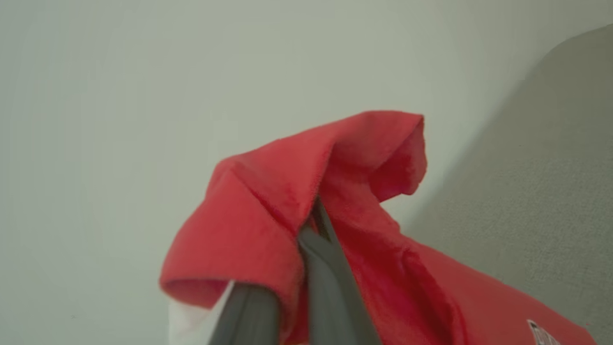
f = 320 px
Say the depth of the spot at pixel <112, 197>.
About 333 millimeters
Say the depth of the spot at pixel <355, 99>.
About 505 millimeters
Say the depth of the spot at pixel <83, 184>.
About 320 millimeters
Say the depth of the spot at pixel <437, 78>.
About 614 millimeters
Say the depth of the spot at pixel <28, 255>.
About 292 millimeters
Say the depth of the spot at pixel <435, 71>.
About 608 millimeters
